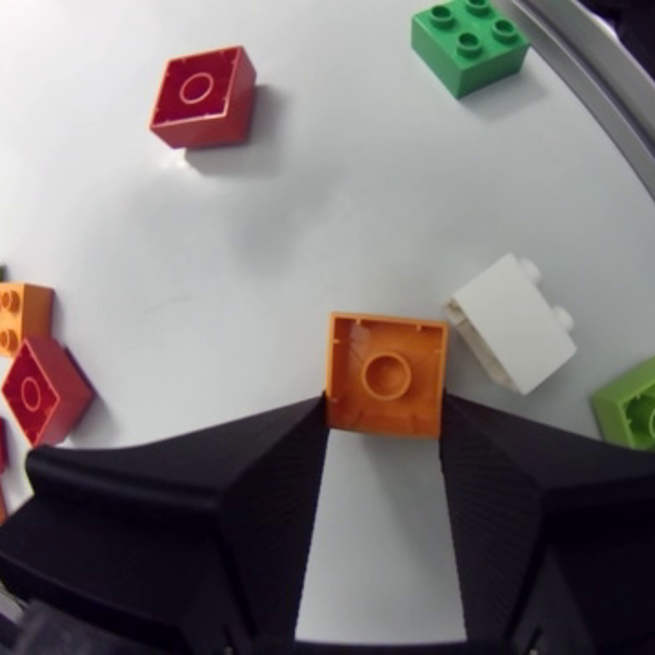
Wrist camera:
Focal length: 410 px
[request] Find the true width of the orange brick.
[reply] ~32 millimetres
